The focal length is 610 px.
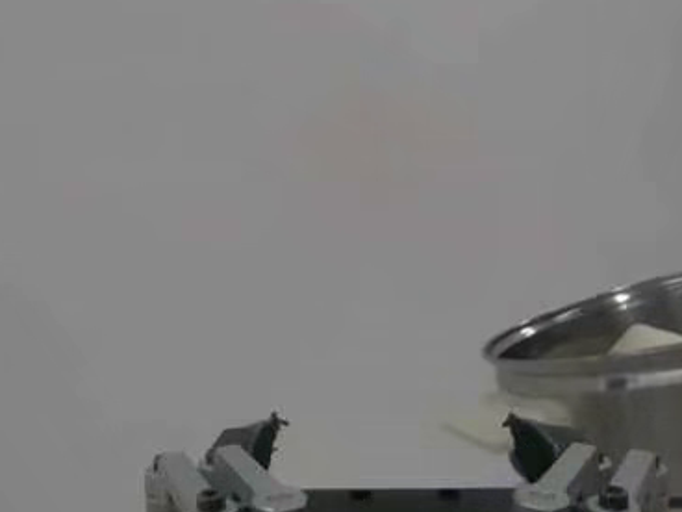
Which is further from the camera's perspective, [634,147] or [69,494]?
[634,147]

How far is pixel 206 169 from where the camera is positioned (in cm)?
63.8

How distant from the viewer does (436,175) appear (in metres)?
0.69

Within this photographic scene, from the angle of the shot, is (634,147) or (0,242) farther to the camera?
(634,147)

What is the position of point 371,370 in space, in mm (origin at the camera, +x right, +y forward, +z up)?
(33, 657, -124)

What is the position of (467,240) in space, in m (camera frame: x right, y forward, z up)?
(0.145, 0.696, 0.017)

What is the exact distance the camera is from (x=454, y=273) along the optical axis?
68.8 centimetres

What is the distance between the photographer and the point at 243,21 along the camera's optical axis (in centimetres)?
65.9

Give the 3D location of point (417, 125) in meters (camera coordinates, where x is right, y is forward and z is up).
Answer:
(0.086, 0.692, 0.145)

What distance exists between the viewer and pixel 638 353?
0.27 meters

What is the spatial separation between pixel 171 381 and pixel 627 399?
1.515ft

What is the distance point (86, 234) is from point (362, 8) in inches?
14.99

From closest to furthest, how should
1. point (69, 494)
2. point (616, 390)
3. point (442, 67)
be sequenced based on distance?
point (616, 390)
point (69, 494)
point (442, 67)

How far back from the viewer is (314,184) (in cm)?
66.0

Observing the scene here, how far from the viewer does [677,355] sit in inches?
10.10

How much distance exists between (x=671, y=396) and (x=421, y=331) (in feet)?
1.38

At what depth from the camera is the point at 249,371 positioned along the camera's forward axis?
2.071ft

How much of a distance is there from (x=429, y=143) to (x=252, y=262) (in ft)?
0.78

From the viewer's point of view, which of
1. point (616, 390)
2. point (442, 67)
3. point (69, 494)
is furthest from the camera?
point (442, 67)

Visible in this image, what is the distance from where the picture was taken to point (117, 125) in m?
0.62

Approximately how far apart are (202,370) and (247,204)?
0.575 ft

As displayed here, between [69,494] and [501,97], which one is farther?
[501,97]

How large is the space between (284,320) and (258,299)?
0.03m
